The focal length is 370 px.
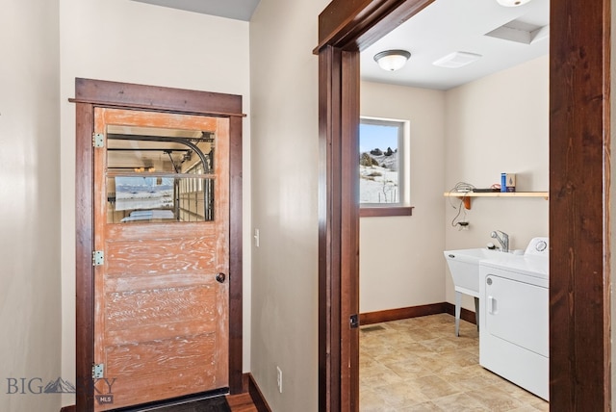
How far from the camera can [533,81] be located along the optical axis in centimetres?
311

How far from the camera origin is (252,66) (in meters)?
2.69

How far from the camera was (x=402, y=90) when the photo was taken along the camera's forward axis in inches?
164

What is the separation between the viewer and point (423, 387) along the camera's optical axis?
2742 mm

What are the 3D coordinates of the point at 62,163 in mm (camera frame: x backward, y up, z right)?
(-2318, 266, -1526)

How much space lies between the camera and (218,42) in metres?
2.69

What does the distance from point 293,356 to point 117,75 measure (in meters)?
2.07

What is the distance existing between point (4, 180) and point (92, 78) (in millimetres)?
1311

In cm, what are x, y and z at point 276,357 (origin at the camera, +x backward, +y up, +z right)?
(-218, -88, -18)

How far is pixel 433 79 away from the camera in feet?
12.8

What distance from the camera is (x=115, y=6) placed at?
2432 mm

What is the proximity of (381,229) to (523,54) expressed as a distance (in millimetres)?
2066

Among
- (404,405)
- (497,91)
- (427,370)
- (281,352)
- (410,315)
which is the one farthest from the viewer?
(410,315)

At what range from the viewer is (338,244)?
1509 mm

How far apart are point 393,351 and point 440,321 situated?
105cm

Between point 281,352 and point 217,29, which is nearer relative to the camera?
point 281,352

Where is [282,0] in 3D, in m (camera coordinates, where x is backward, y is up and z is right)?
(-2.06, 1.13, -0.14)

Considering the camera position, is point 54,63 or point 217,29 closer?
point 54,63

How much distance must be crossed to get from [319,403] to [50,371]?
153 centimetres

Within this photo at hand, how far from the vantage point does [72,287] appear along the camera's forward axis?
93.0 inches

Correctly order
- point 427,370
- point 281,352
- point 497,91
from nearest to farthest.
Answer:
point 281,352 < point 427,370 < point 497,91

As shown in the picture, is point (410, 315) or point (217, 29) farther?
point (410, 315)

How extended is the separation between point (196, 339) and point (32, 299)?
119 cm
